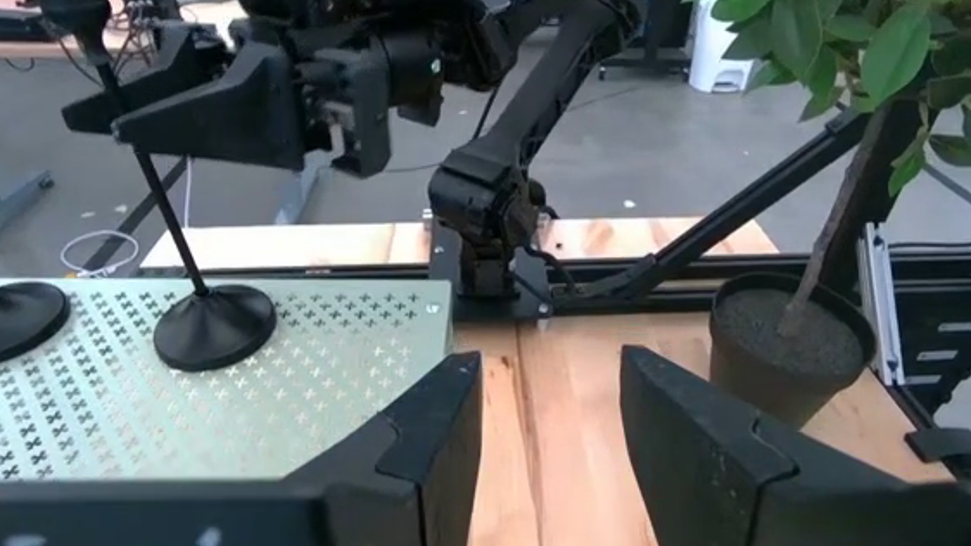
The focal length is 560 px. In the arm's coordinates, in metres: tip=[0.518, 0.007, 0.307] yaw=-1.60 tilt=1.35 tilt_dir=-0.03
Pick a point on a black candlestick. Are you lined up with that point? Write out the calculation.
Black candlestick: at (6, 317)
Spot straight below the gripper: below the picture
Error right in the picture ≈ -0.303 m
Error up in the picture ≈ 0.179 m
Picture right, in the arm's axes = (cos(yaw), sin(yaw)) = (cos(-1.60), sin(-1.60)) = (-0.029, -1.000)
Picture up, in the arm's axes = (-sin(yaw), cos(yaw)) = (1.000, -0.029)
Move = error right × picture right + error up × picture up = -0.303 × (-0.029, -1.000) + 0.179 × (1.000, -0.029) = (0.188, 0.298) m
Goal = tip + move = (0.518, 0.007) + (0.188, 0.298) = (0.706, 0.305) m
Distance to move = √(0.188² + 0.298²) = 0.352 m
Lined up (within 0.02 m)? 0.352 ≥ 0.02, so no
